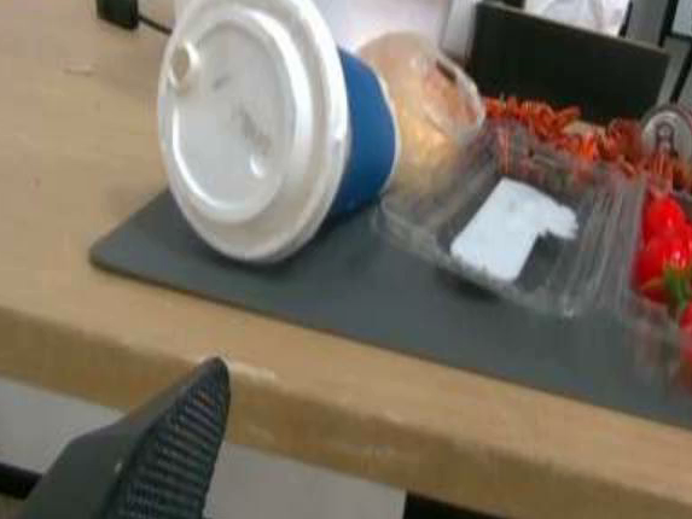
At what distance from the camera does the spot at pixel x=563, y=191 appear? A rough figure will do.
36 cm
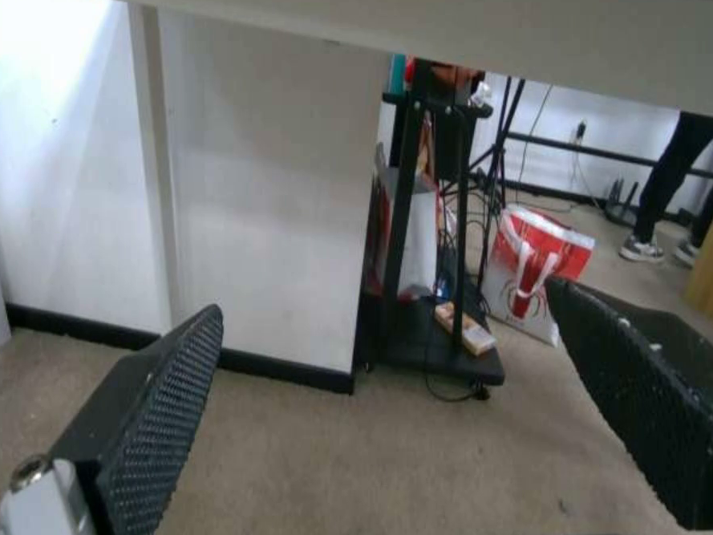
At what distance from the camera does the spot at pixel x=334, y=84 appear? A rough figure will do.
76 cm
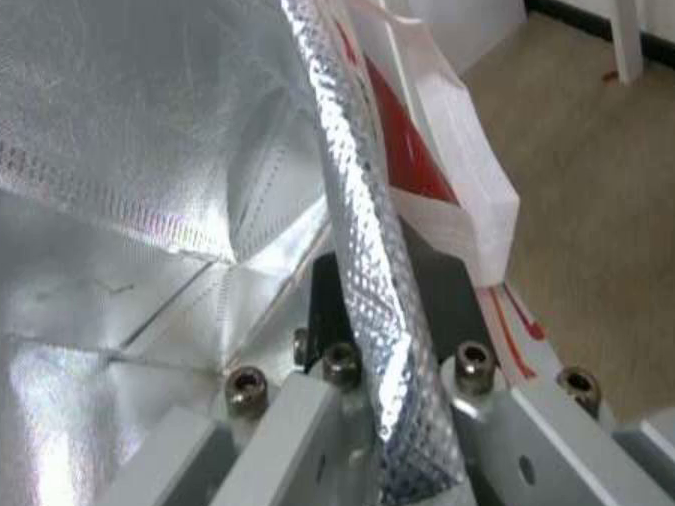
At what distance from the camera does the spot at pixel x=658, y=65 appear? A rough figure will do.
112 cm
